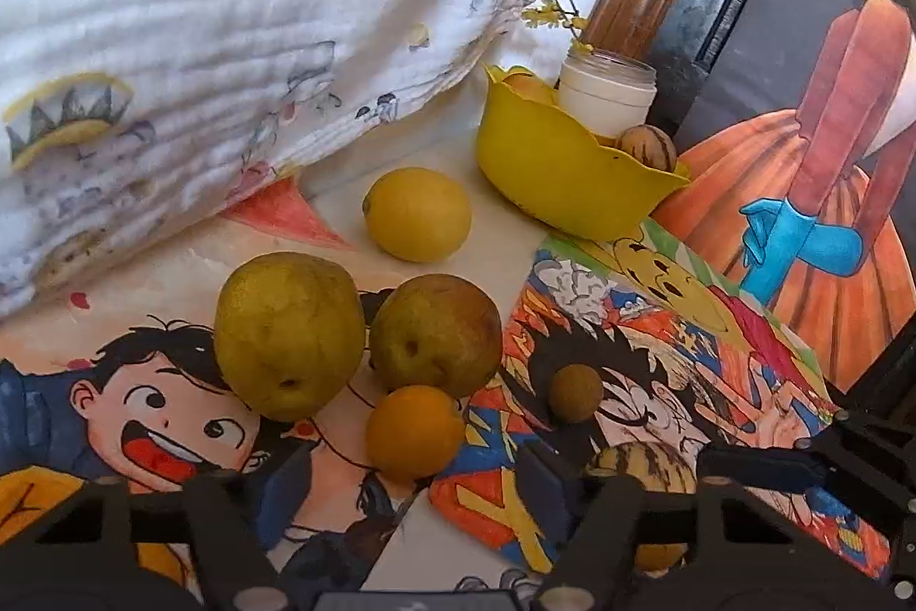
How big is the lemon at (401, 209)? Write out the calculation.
Physical size ≈ 6.2 cm
Edges: (365, 197), (468, 232)
Size in pixels = √((468 - 365)² + (232 - 197)²) = 109 px
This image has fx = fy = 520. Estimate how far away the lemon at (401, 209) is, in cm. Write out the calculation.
Distance = focal length · physical size / size in pixels = 520 · 6.2 / 109 = 29.6 cm
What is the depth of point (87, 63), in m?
0.087
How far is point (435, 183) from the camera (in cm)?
28.4
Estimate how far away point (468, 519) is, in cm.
17.4
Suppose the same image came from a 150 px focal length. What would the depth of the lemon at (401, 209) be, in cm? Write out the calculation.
Distance = focal length · physical size / size in pixels = 150 · 6.2 / 109 = 8.5 cm
